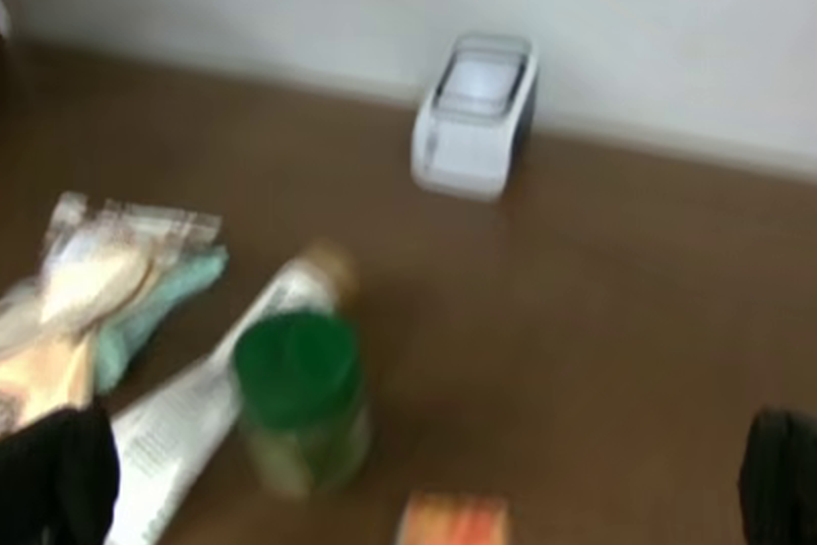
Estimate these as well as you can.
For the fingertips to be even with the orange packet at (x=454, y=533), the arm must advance 0.151 m.
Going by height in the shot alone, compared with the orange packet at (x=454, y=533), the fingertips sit higher.
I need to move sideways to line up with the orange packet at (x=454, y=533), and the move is 0.016 m right.
